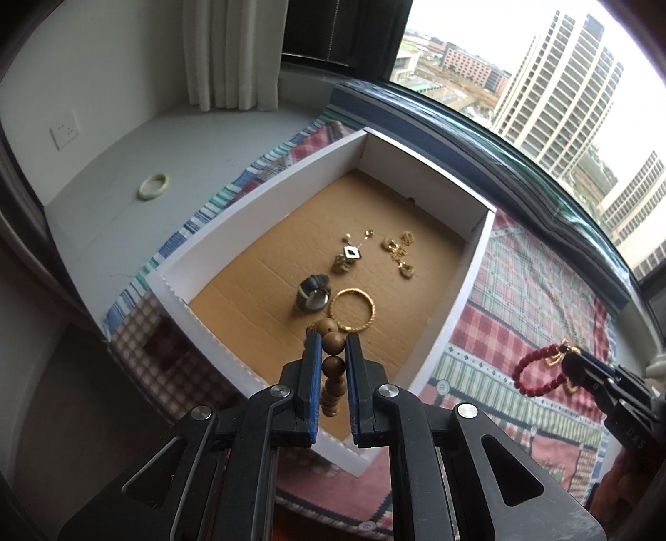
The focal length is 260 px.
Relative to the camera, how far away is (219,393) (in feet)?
0.93

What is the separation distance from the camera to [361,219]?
1.499 ft

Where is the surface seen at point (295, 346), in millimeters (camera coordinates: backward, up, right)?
(-329, -94, -46)

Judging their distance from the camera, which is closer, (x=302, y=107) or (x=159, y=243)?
(x=159, y=243)

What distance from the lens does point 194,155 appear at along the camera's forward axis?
508 millimetres

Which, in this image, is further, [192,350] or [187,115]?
[187,115]

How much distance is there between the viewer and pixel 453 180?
0.42 metres

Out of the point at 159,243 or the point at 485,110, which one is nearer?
the point at 159,243

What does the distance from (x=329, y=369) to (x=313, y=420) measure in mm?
43

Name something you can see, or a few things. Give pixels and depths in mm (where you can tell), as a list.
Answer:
- checked patchwork cloth (520,291): 443 mm
- white box (233,217): 308 mm
- dark watch (313,293)
- pale jade bangle (154,185)
- gold bangle (352,310)
- brown wooden bead bracelet (333,366)

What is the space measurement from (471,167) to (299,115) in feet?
1.66

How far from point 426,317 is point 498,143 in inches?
22.40

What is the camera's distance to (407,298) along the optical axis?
1.284 feet

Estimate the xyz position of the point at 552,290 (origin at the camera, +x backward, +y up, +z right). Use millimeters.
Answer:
(-458, -36, 544)

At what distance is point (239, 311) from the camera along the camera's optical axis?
1.117 ft

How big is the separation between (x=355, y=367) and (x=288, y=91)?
84.3cm

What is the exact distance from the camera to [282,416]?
0.226 ft

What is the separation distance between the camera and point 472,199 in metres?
0.41
